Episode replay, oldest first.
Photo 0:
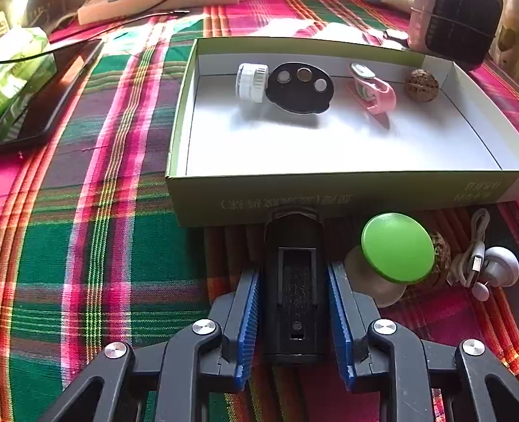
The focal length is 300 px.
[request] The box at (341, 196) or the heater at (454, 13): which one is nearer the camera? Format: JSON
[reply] {"value": "box"}
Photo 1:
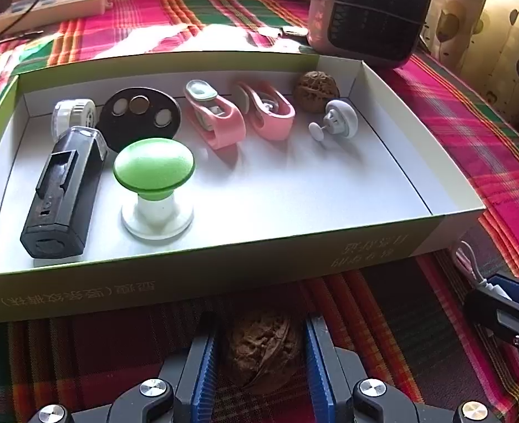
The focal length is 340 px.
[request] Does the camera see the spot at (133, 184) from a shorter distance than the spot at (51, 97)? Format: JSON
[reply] {"value": true}
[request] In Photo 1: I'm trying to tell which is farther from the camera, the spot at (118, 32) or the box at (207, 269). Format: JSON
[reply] {"value": "spot at (118, 32)"}
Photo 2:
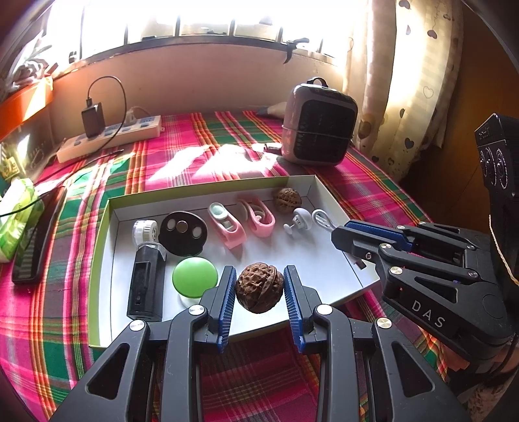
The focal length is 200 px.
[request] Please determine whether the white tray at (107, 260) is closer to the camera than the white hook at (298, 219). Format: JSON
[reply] {"value": true}
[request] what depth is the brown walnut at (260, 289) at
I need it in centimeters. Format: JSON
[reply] {"value_cm": 10}
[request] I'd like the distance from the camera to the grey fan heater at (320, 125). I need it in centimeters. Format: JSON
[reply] {"value_cm": 26}
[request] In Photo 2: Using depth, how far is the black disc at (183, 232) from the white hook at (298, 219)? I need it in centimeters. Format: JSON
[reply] {"value_cm": 12}
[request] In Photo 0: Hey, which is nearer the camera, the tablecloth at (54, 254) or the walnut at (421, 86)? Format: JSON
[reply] {"value": "tablecloth"}
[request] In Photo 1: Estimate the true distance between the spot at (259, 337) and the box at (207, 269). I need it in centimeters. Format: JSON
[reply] {"value_cm": 3}
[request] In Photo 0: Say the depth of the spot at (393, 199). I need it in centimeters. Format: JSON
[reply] {"value_cm": 14}
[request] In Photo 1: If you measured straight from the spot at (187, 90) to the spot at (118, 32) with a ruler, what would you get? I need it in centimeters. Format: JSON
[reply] {"value_cm": 18}
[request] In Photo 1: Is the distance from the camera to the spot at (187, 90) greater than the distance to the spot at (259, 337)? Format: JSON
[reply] {"value": true}
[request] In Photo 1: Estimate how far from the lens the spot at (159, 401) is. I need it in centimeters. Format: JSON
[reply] {"value_cm": 7}
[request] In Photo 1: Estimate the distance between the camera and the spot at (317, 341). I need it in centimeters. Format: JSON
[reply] {"value_cm": 10}
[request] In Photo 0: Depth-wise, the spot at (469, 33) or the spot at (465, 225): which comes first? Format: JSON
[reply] {"value": "spot at (465, 225)"}
